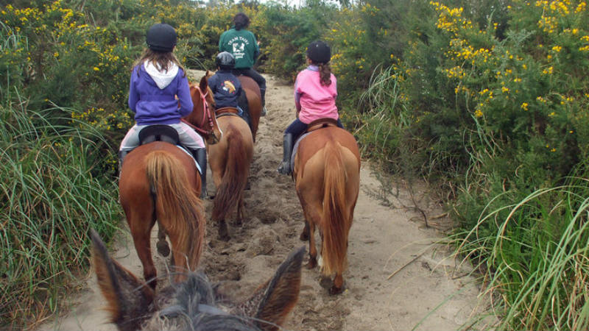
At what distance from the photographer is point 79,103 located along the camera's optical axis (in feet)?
18.8

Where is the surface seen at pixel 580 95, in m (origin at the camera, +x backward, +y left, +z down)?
(-4.73, -3.01, -0.74)

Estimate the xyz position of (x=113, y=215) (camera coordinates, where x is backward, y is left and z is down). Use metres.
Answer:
(-5.30, 2.14, 0.59)

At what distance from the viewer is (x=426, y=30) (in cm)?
766

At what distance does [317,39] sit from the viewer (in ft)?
40.0

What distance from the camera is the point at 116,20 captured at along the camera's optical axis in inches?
328

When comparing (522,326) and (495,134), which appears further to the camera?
(495,134)

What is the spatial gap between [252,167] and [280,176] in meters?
0.65

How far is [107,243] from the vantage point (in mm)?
5121

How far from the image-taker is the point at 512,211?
151 inches

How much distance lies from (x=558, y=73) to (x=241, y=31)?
5589mm

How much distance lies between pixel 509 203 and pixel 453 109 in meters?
2.22

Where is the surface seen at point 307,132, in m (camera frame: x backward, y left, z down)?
(-5.32, -0.15, -0.39)

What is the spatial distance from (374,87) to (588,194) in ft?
16.6

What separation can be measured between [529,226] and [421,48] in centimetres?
354

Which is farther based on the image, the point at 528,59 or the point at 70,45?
the point at 70,45

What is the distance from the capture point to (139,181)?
147 inches

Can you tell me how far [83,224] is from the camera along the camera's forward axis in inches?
189

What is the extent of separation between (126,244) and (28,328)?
1.39 metres

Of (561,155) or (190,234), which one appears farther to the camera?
(561,155)

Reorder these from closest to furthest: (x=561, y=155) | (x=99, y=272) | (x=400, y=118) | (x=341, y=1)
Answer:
(x=99, y=272)
(x=561, y=155)
(x=400, y=118)
(x=341, y=1)

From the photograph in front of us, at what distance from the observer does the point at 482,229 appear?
4715 millimetres

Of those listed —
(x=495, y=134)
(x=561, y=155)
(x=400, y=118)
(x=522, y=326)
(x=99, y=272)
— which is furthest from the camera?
(x=400, y=118)
